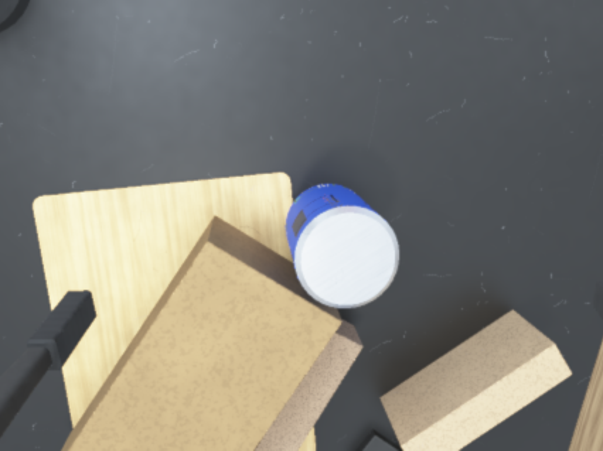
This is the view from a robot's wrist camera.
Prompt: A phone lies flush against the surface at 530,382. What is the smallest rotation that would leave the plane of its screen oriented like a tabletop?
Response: Approx. 0°.

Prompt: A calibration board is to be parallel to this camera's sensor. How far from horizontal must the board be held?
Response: Approx. 14°.

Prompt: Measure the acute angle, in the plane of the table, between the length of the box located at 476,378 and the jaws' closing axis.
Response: Approx. 31°.

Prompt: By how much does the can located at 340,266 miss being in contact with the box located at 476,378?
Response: Approx. 133 mm.

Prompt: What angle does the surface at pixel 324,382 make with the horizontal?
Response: Approx. 0°.

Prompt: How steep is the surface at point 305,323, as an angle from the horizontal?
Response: Approx. 0°.

